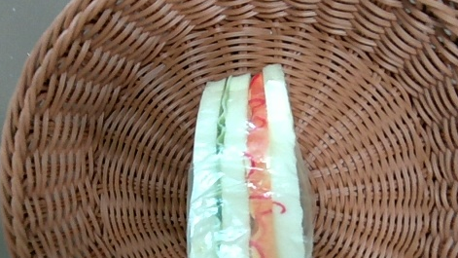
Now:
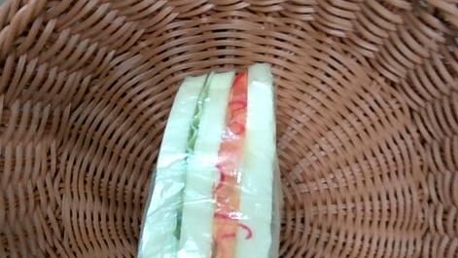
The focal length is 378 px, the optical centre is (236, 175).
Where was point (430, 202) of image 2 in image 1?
[434, 179]
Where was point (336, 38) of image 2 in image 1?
[338, 36]
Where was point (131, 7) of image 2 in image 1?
[154, 23]
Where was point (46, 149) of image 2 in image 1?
[84, 154]
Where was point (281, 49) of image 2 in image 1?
[288, 50]
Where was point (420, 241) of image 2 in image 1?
[428, 217]
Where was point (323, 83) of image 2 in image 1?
[328, 78]
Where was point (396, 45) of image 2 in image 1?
[391, 39]
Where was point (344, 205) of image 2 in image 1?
[355, 187]
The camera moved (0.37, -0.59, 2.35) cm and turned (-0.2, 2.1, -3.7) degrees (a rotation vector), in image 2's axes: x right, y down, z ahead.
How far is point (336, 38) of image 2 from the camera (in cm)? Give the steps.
Match in image 1: (338, 36)
Lens distortion: small
Without the rotation = (338, 36) rotated by (0.2, -2.1, 3.7) degrees = (332, 42)
Parallax in x = 332 - 336 = -4 px, too small to triangulate
Depth ~ 20.1 cm
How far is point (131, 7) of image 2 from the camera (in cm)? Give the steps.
Match in image 1: (154, 23)
Lens distortion: small
Without the rotation = (154, 23) rotated by (0.2, -2.1, 3.7) degrees = (149, 15)
Parallax in x = 149 - 131 = 18 px
Pixels from centre = 149 - 236 = -87 px
Depth = (focal length * move right - pixels from centre * move ahead) / parallax = (378 * 0.37 - (-87) * 2.35) / 18 = (139.86 - (-204.45)) / 18 = 344.31 / 18 = 19.1 cm
